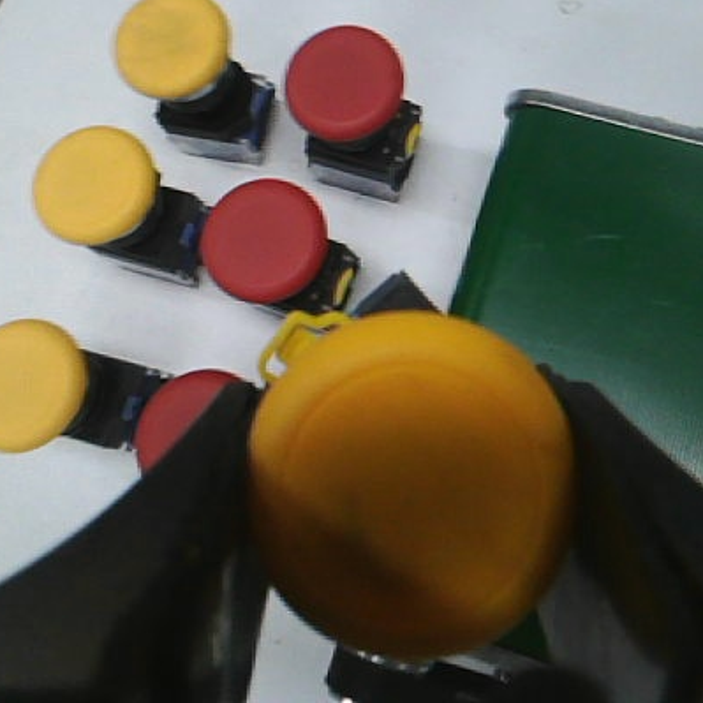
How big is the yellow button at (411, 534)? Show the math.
Real span: about 4.1 cm
Opposite edges: (411, 310), (411, 663)
Span in pixels = 663 - 310 = 353 px
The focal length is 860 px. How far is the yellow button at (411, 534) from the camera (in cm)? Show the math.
Distance = focal length * real span / span in pixels = 860 * 4.1 / 353 = 10.0 cm
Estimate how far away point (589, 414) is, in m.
0.11
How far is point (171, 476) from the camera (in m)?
0.09
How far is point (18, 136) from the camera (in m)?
0.36
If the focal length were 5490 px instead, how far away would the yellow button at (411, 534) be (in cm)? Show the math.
Distance = focal length * real span / span in pixels = 5490 * 4.1 / 353 = 63.8 cm
